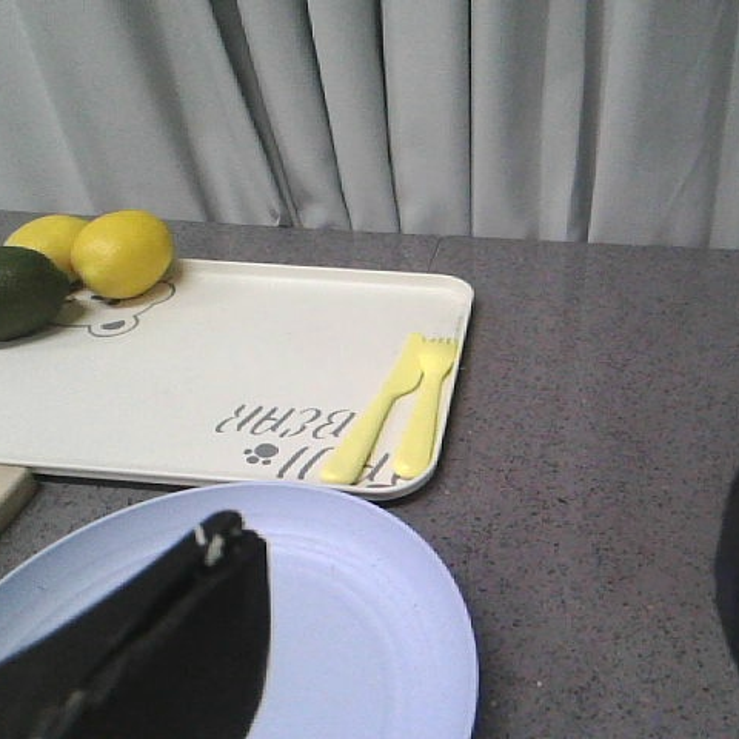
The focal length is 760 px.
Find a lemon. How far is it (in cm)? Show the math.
Location: (125, 247)
Opposite edges: (79, 275), (169, 230)
Size in pixels = √((169 - 79)² + (275 - 230)²) = 101 px
Physical size ≈ 7.4 cm
Depth = focal length × physical size / size in pixels = 760 × 7.4 / 101 = 55.7 cm
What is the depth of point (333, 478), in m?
0.430
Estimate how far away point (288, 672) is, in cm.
33.7
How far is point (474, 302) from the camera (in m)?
0.622
